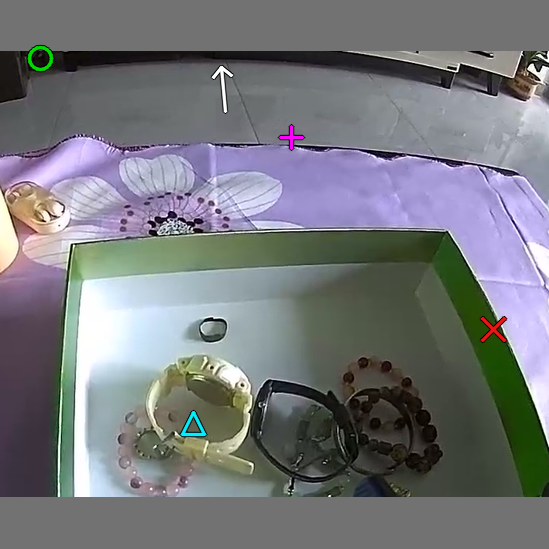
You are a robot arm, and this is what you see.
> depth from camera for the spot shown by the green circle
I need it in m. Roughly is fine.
1.55 meters.
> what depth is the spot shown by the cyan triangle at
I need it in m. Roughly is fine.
0.28 meters.
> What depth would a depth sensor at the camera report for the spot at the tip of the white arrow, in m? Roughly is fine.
1.70 meters.
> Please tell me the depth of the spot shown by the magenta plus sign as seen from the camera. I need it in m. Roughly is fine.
1.42 meters.
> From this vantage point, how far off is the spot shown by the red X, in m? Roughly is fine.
0.29 meters.
